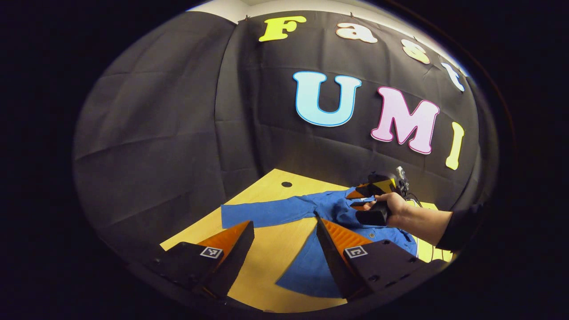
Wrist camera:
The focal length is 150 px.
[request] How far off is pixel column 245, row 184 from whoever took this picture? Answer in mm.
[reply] Its depth is about 944 mm.
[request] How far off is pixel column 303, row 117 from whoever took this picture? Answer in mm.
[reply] Its depth is about 632 mm.
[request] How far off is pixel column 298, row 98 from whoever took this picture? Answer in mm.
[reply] Its depth is about 596 mm.
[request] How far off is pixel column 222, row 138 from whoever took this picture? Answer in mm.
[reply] Its depth is about 773 mm.
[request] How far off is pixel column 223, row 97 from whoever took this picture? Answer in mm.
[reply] Its depth is about 668 mm.
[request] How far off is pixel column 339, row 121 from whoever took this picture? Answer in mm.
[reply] Its depth is about 586 mm.
